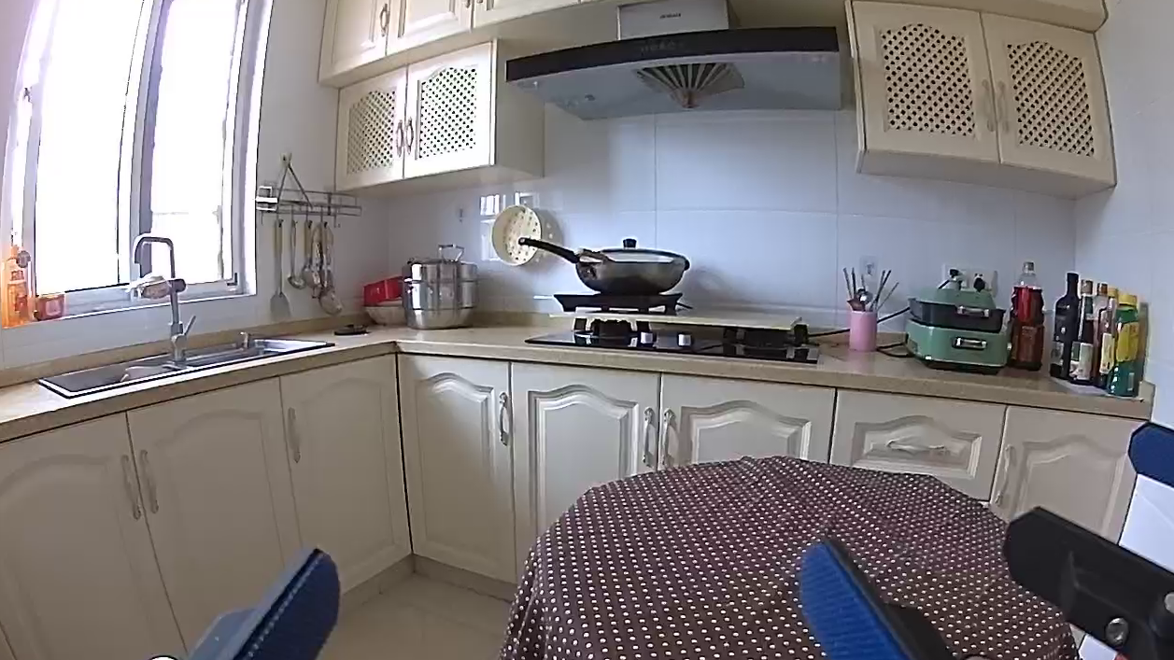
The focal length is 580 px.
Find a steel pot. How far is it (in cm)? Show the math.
Location: (438, 294)
Edge pixels: (403, 287), (475, 287)
Span in pixels = 475 − 403 = 72 px
Physical span ≈ 25.7 cm
Distance from the camera = focal length × physical span / span in pixels = 580 × 25.7 / 72 = 207.0 cm
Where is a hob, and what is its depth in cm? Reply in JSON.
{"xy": [675, 337], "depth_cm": 145.9}
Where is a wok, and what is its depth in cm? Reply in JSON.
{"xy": [630, 269], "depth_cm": 154.7}
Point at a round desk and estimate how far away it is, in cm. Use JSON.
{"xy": [749, 605], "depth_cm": 46.0}
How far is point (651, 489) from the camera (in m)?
0.74
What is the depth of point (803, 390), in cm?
119.0
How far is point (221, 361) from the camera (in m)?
1.32
